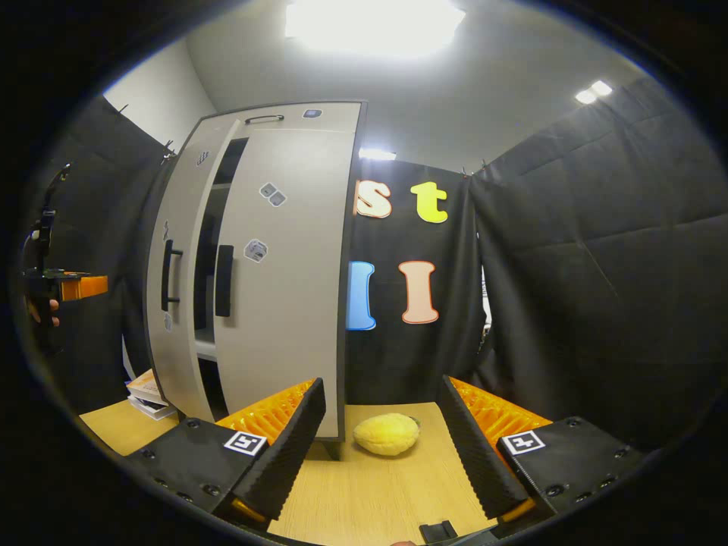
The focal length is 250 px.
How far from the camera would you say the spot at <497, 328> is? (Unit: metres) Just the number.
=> 0.860
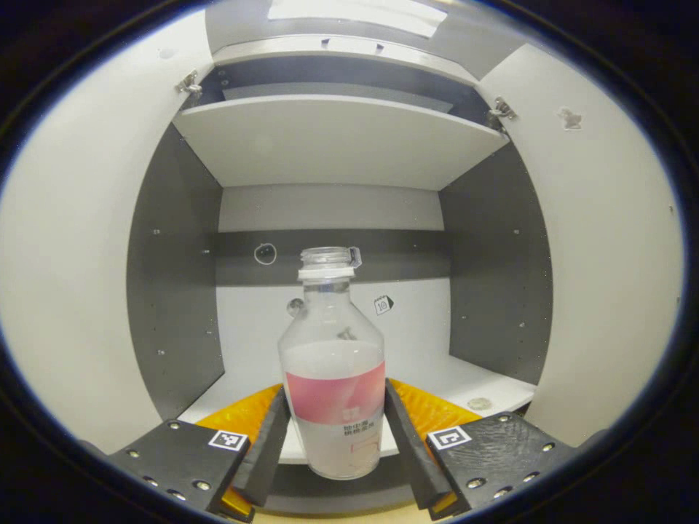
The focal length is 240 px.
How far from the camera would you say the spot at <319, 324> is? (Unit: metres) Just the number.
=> 0.106
